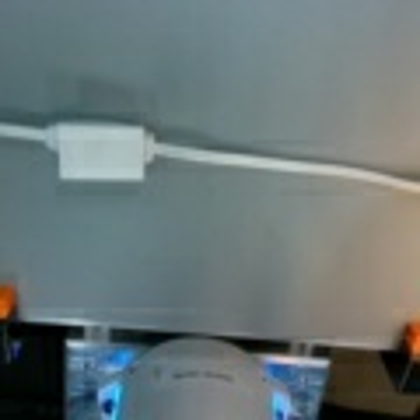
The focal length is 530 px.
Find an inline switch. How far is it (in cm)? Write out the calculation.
Pixel: (99, 152)
Opposite edges: (57, 152), (152, 152)
Size in pixels = 152 - 57 = 95 px
True size ≈ 5.0 cm
Depth = focal length × true size / size in pixels = 530 × 5.0 / 95 = 27.9 cm
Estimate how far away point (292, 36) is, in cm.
28.3
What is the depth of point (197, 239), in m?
0.33
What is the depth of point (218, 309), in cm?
35.4
